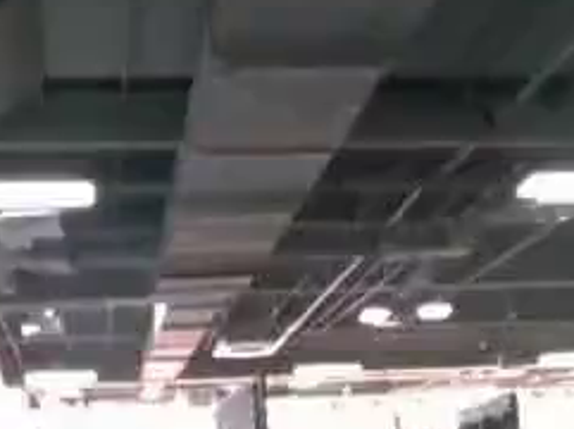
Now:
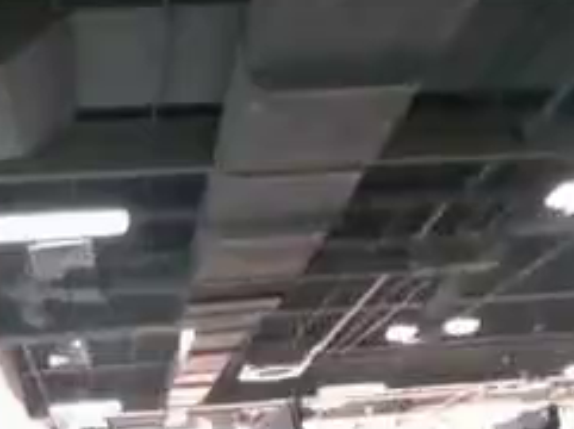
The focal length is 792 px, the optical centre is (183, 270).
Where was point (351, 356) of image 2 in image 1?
[326, 336]
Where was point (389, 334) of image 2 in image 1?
[363, 316]
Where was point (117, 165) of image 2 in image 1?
[87, 137]
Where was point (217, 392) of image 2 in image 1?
[193, 366]
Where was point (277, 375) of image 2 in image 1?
[252, 352]
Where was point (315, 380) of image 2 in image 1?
[291, 358]
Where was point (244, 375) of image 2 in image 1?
[219, 351]
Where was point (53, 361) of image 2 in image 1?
[25, 329]
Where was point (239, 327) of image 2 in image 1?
[212, 303]
